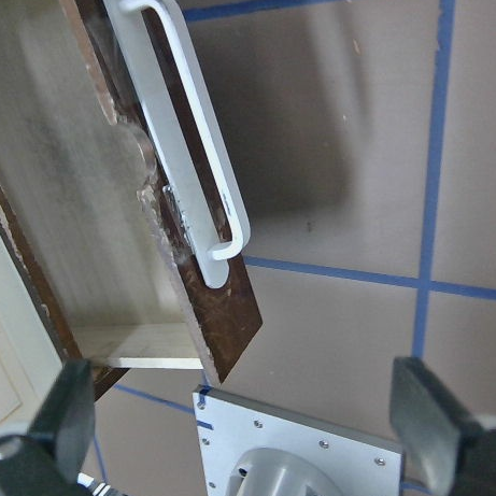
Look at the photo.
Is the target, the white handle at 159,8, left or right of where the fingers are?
left
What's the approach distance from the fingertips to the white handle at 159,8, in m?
0.136 meters
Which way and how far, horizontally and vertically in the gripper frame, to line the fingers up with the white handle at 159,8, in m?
left: 0.039 meters / up: 0.138 meters
